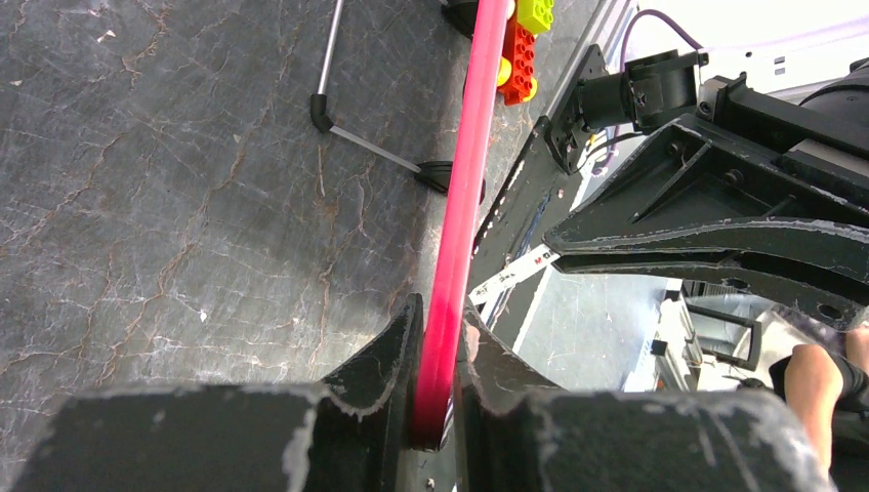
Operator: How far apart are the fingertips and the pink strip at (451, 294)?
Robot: Approximately 2.1 in.
